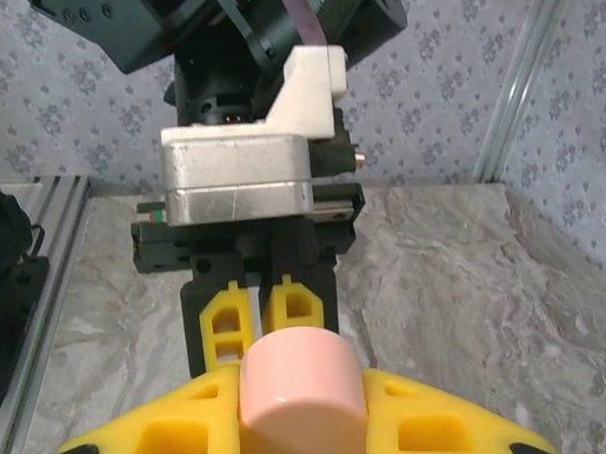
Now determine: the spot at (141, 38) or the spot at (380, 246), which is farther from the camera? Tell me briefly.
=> The farther one is the spot at (380, 246).
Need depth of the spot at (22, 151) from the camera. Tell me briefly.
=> It's roughly 0.690 m from the lens.
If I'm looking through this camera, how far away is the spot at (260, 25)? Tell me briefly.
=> Looks like 0.201 m.
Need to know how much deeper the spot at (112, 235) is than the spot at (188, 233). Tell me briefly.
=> Just about 0.440 m.
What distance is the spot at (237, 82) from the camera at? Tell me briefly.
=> The depth is 0.222 m.
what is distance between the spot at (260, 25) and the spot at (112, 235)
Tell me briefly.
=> Approximately 0.490 m.
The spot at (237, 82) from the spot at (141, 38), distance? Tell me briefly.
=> The distance is about 0.047 m.
